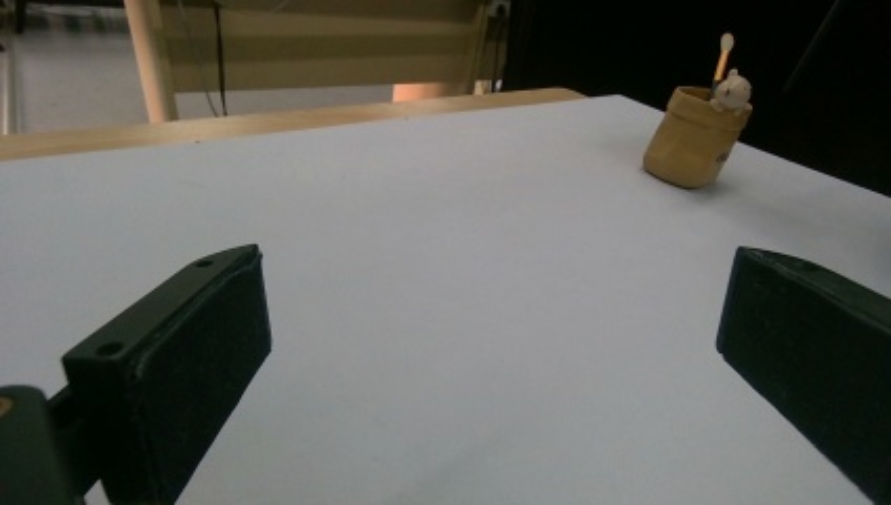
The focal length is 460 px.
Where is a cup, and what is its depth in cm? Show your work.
Pixel: (692, 137)
Endpoints: (661, 122), (728, 153)
Size in pixels = √((728 - 661)² + (153 - 122)²) = 74 px
Actual size ≈ 6.6 cm
Distance = focal length × actual size / size in pixels = 460 × 6.6 / 74 = 41.0 cm
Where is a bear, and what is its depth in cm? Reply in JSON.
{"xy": [732, 91], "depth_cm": 37.7}
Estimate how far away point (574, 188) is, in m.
0.40
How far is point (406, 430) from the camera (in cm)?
17.9
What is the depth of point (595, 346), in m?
0.24
